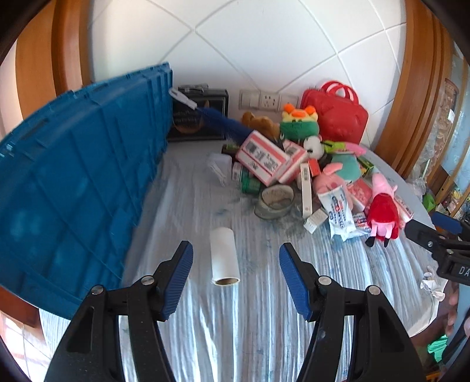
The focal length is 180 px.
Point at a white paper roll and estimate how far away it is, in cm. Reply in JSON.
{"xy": [225, 256], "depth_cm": 30.5}
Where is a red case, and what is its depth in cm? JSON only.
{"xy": [338, 115], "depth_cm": 55.5}
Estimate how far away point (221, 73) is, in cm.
56.4
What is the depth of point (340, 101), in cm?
53.5
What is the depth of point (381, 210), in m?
0.35
